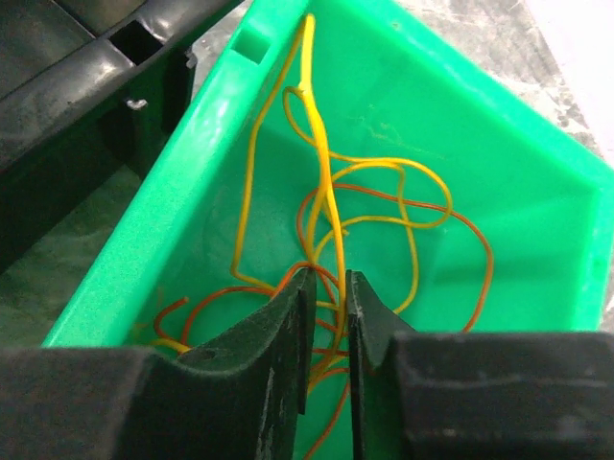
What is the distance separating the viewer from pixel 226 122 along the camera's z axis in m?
0.084

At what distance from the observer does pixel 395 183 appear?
169mm

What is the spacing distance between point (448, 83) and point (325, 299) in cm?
9.1

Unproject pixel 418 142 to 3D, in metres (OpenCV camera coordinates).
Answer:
(0.038, -0.030, 0.139)

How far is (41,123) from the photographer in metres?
0.073

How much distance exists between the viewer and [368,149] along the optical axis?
0.497 ft

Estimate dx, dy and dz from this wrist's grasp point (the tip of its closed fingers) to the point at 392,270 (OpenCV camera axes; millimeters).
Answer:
(28, -1, 27)

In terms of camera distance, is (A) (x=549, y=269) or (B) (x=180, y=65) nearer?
(B) (x=180, y=65)

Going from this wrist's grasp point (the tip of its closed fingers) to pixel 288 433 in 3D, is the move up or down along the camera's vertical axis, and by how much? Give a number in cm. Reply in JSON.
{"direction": "down", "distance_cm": 2.9}

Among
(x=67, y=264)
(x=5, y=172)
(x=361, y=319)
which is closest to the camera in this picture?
(x=5, y=172)

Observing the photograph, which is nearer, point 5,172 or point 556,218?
point 5,172

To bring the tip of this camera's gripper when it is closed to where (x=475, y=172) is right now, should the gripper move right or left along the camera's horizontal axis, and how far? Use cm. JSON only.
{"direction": "right", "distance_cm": 5.0}

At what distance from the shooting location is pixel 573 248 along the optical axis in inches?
4.65

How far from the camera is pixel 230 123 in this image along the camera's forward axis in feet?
0.276

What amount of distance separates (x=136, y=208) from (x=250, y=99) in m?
0.031

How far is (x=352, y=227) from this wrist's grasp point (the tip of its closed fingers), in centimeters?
3.3

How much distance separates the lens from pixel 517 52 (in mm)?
232

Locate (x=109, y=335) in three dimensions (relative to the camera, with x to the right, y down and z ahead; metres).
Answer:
(-0.032, 0.017, 0.071)

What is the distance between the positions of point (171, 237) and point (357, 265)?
10.5 centimetres

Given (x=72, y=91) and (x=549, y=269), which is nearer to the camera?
(x=72, y=91)

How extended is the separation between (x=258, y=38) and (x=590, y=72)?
9.29 inches

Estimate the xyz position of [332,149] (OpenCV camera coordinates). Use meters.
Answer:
(0.010, -0.030, 0.157)

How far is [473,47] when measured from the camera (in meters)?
0.220

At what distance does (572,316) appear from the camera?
108 millimetres

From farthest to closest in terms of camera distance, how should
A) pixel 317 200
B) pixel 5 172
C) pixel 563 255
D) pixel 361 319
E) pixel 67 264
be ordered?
pixel 317 200, pixel 67 264, pixel 563 255, pixel 361 319, pixel 5 172

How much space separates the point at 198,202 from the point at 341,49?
6.3 centimetres

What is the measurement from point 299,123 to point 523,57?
160 mm
